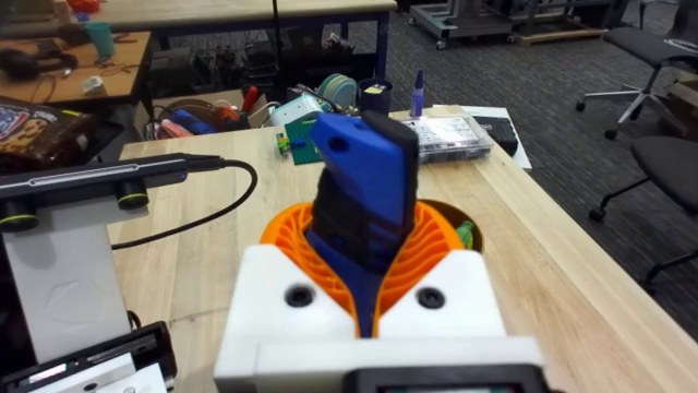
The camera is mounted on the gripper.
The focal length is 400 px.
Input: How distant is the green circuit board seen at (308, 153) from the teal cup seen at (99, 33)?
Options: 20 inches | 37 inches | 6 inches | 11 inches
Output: 37 inches
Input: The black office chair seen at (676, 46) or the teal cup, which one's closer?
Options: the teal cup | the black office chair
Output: the teal cup
